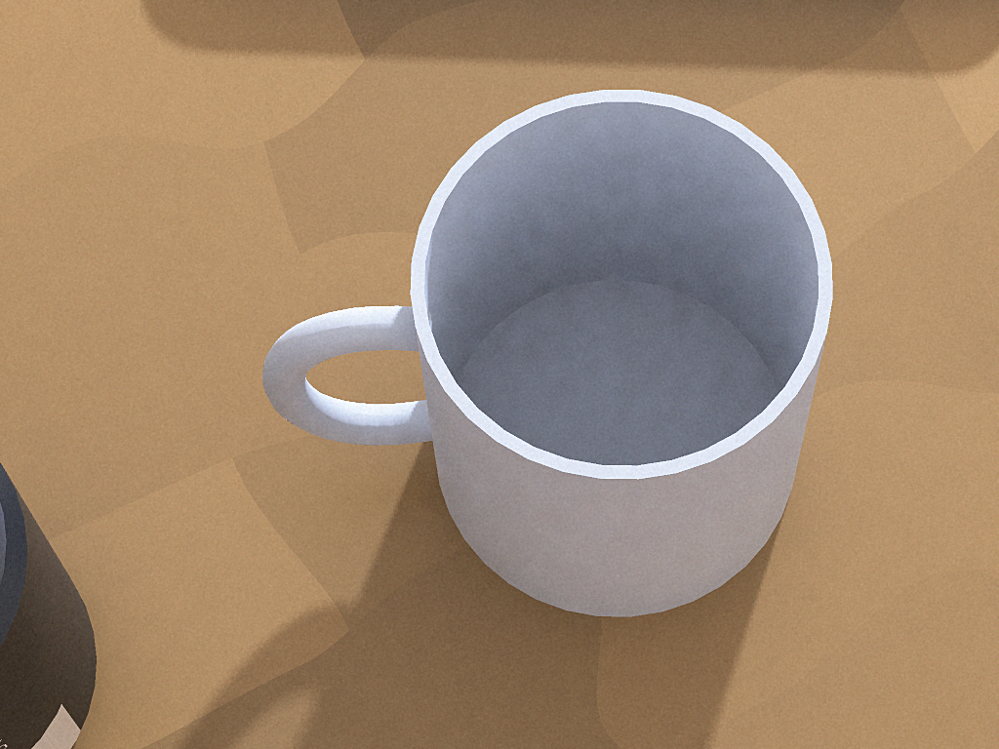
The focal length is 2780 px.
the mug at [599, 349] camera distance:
699 millimetres
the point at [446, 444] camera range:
629 millimetres
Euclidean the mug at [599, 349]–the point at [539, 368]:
16 millimetres
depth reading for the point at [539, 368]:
698 millimetres
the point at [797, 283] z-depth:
629 millimetres
